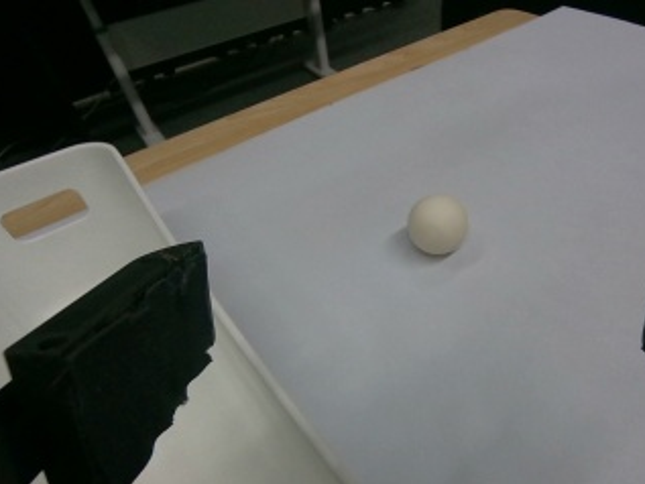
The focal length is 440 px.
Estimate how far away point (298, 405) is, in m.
0.23
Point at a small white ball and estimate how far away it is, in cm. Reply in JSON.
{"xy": [436, 224], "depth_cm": 28.0}
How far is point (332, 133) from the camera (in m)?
0.42
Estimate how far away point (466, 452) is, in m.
0.21
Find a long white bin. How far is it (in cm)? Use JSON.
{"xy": [35, 265], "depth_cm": 26.2}
